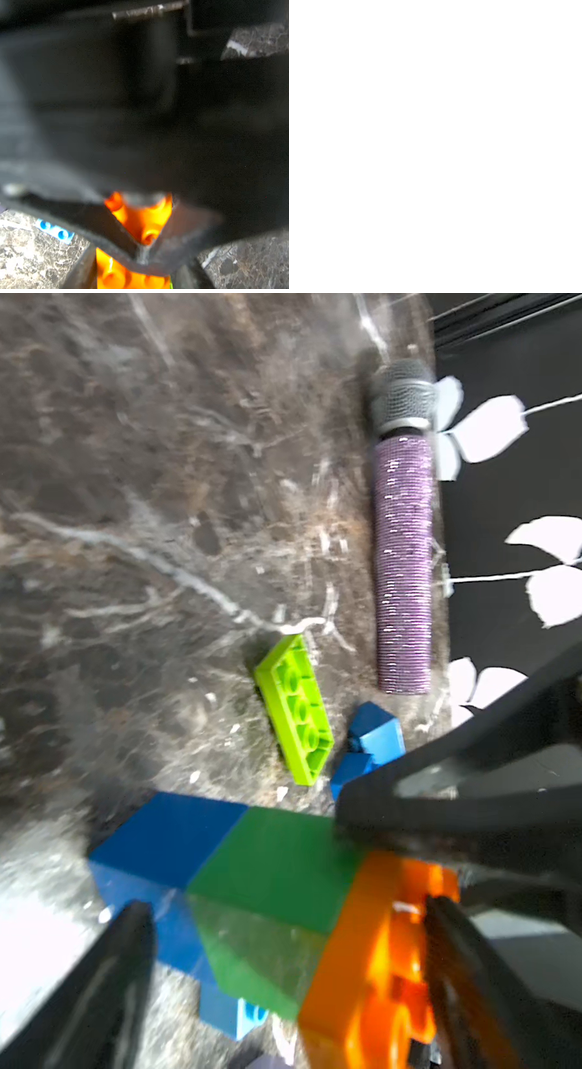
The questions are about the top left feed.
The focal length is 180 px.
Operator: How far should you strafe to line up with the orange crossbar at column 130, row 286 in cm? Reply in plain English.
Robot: To be in line with the orange crossbar at column 130, row 286, the fingertips should slide 0.2 cm to the left.
